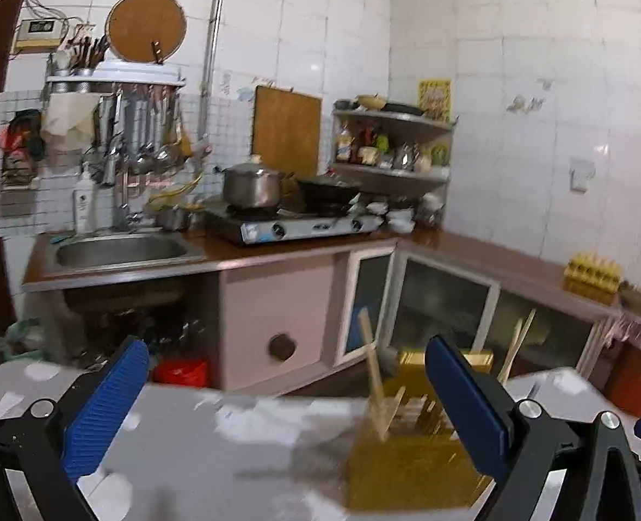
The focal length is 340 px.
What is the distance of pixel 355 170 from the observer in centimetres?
200.2

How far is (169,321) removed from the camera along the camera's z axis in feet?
4.391

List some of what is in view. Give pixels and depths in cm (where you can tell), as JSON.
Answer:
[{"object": "sink", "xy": [122, 252], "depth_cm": 97.0}, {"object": "chopstick", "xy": [373, 383]}, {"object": "corner shelf", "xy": [394, 154], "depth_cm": 188.5}]

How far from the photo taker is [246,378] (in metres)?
1.289

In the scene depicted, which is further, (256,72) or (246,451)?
(256,72)

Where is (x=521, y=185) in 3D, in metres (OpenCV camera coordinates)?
(1.125, -0.394, 1.599)

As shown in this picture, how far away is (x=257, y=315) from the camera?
1.228 meters

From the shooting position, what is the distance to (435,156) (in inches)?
75.37

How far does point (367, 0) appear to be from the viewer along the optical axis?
5.904ft

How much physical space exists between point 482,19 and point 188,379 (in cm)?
246.7

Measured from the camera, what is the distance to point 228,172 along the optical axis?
1228mm

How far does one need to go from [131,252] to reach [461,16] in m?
2.260

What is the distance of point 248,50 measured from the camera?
140.7 centimetres

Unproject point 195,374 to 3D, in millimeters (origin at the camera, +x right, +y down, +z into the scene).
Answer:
(-462, 435, 1153)

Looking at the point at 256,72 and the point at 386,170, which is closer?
the point at 256,72

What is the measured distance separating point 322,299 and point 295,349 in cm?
24.9

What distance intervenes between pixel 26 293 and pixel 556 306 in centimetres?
214.5

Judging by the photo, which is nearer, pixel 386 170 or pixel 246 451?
pixel 246 451
